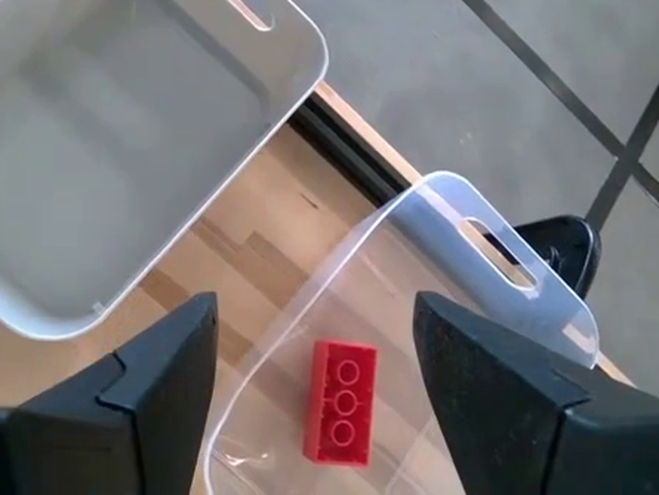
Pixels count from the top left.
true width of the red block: 3.5cm.
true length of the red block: 6.5cm.
